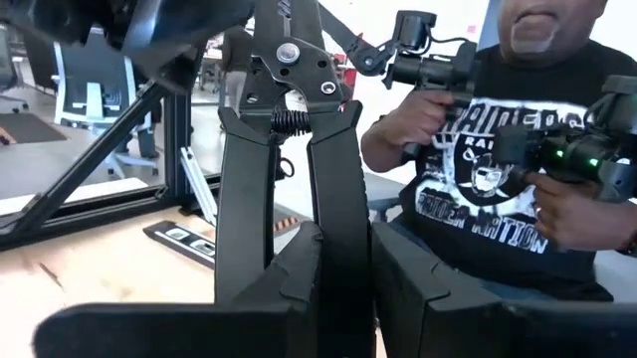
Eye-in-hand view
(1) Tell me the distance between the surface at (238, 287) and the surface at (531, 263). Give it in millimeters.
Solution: About 691 mm.
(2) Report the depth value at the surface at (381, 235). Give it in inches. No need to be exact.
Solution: About 4 in.
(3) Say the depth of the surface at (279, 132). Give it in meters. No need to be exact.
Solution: About 0.12 m.
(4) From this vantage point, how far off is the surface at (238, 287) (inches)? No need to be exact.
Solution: About 4 in.
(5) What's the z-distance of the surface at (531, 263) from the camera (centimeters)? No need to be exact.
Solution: About 62 cm.
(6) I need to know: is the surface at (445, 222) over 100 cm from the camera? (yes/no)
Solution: No.
